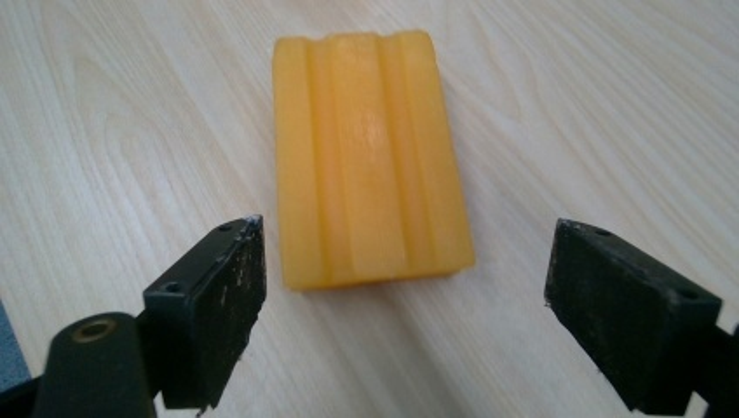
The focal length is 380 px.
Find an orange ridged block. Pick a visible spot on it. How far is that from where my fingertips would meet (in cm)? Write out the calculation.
Where the fingertips would meet: pixel (398, 230), depth: about 11.2 cm
Orange ridged block: pixel (370, 161), depth: about 14.8 cm
Ahead = object depth - fingertip depth = 14.8 - 11.2 = 3.6 cm
Right of the fingertips: about -0.8 cm
Down from the fingertips: about -2.5 cm
Distance = sqrt(ahead^2 + right^2 + down^2) = sqrt(3.6^2 + (-0.8)^2 + (-2.5)^2) = 4.5 cm
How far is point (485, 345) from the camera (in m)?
0.160
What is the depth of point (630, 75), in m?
0.202
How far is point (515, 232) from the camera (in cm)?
17.5
